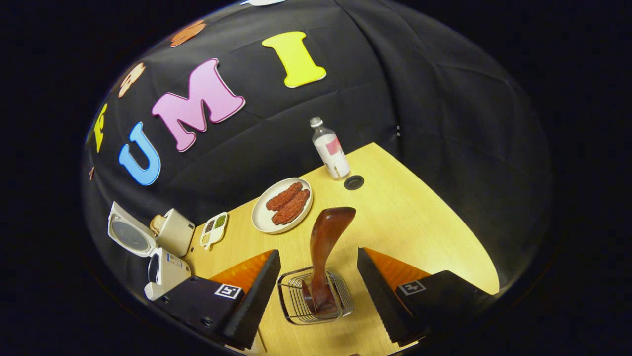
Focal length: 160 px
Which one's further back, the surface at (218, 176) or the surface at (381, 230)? The surface at (218, 176) is deeper.
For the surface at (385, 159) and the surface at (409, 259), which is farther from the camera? The surface at (385, 159), I'd say.
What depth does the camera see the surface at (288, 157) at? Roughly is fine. About 657 mm from the camera.
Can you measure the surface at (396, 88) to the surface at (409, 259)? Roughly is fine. I get 779 mm.
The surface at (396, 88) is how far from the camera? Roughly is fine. Maybe 561 mm.
